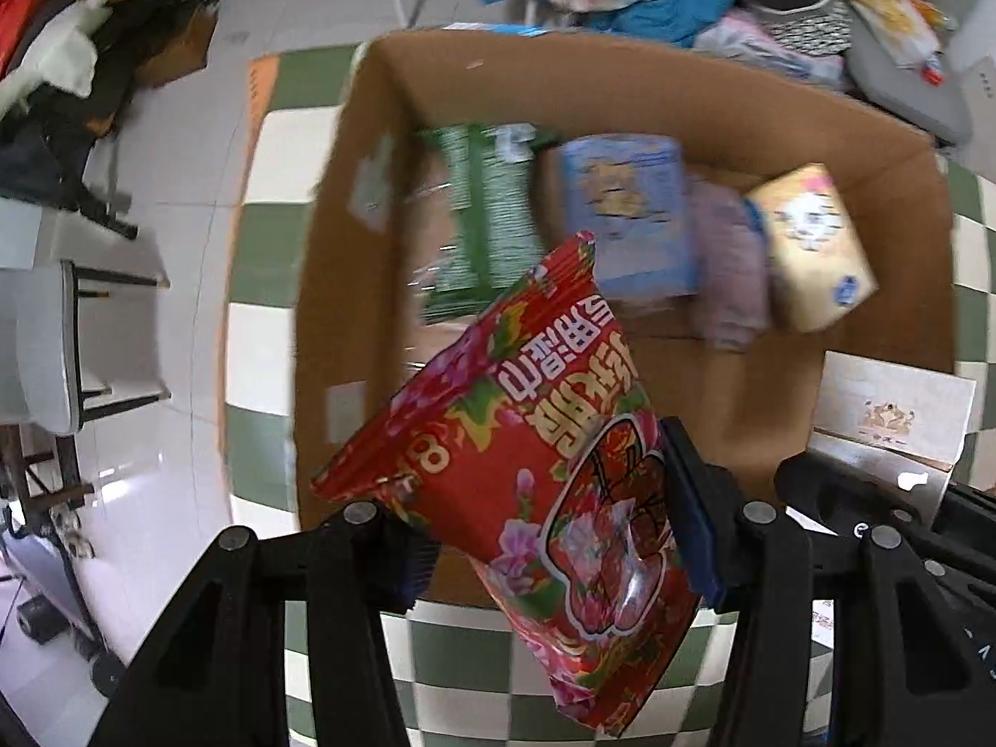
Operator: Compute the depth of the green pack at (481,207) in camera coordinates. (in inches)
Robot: 8.7 in.
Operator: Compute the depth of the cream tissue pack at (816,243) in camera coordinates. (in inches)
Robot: 9.2 in.
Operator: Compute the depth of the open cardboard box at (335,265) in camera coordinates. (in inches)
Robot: 7.4 in.
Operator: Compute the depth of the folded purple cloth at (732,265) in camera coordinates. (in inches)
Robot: 9.3 in.
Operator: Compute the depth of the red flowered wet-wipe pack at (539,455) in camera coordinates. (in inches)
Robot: 3.2 in.
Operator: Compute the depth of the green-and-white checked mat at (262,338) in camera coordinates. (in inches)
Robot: 10.4 in.
